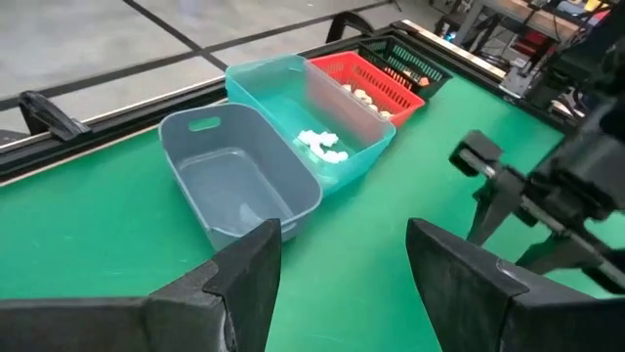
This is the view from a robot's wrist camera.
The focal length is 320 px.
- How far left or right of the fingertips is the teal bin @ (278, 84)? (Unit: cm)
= 6.4 left
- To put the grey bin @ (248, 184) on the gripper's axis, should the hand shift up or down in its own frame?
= down
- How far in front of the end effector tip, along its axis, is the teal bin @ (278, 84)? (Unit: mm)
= 368
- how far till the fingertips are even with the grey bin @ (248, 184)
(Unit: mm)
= 221
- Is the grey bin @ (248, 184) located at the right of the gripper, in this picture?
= No.
